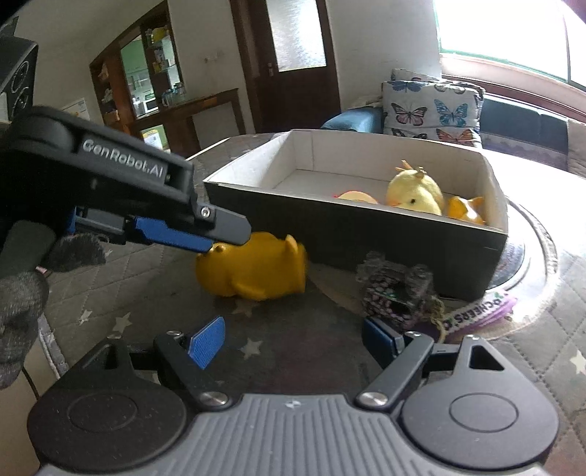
(1) Going by depth from the camera, is point [406, 115] the nearer one relative to point [227, 346]?
Solution: no
(2) Is point [269, 123] nearer to the point the photo was taken from than the yellow rubber toy @ [253, 271]?
Solution: no
